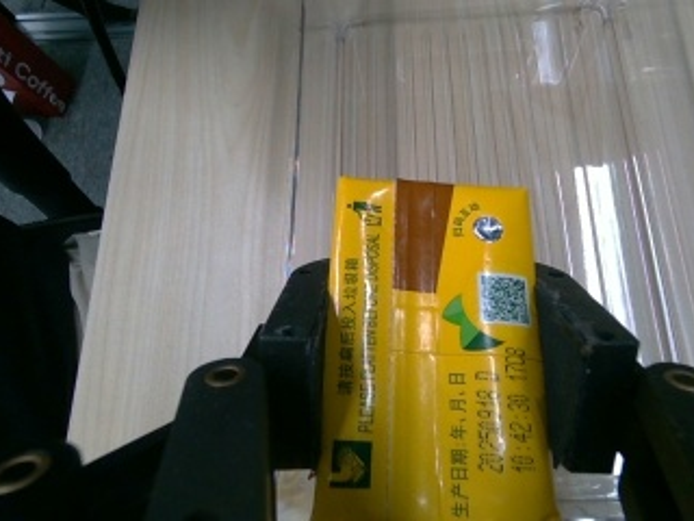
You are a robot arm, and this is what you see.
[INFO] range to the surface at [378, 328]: 7.3 centimeters
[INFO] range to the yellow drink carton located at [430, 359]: 7.0 centimeters
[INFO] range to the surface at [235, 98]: 27.2 centimeters
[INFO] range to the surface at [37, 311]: 33.7 centimeters
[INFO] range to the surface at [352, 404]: 6.9 centimeters
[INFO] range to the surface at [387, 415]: 6.8 centimeters
